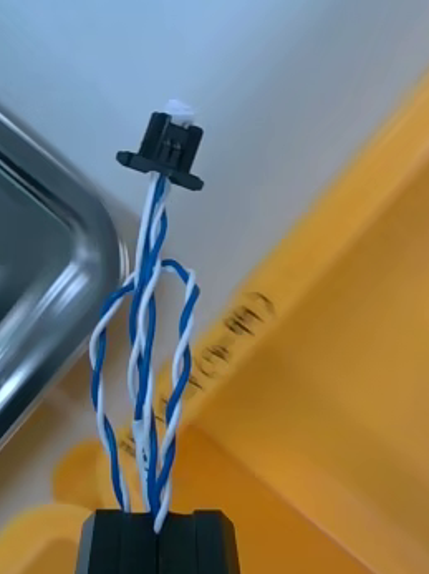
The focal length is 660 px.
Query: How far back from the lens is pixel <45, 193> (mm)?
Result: Close to 281 millimeters.
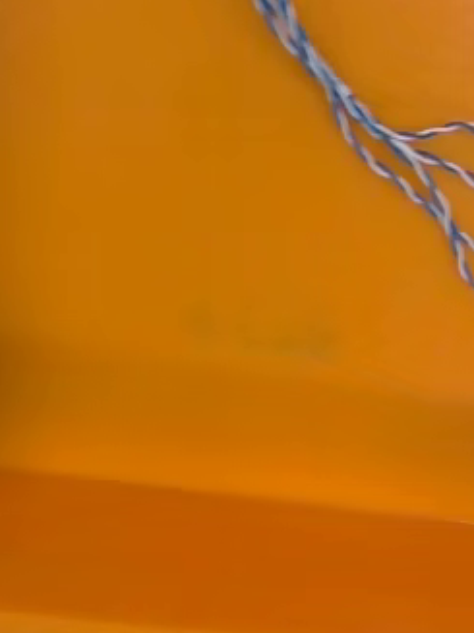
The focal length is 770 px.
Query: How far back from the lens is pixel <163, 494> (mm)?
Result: Close to 276 millimeters.
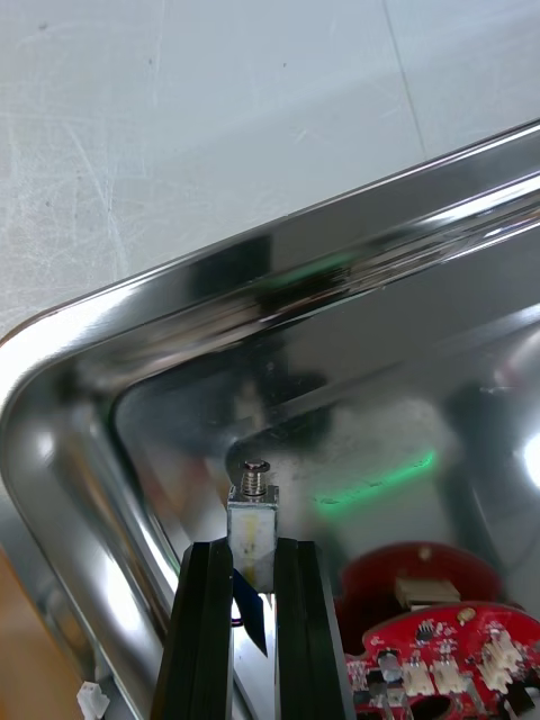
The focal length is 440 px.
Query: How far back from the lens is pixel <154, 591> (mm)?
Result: Close to 146 millimeters.
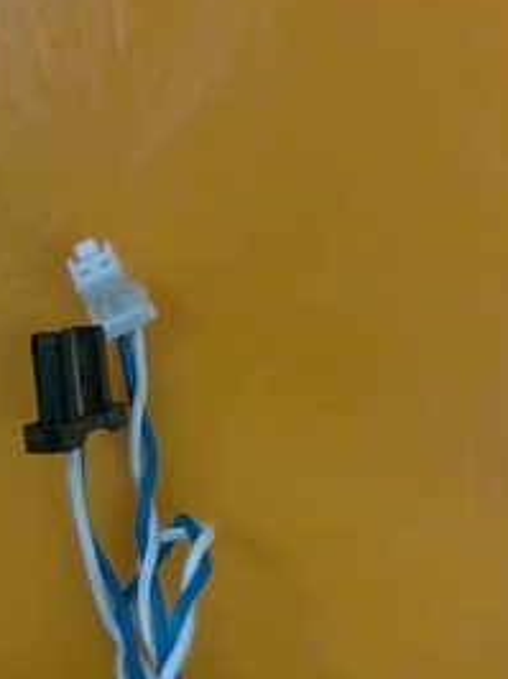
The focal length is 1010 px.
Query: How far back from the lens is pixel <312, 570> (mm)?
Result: Close to 101 millimeters.
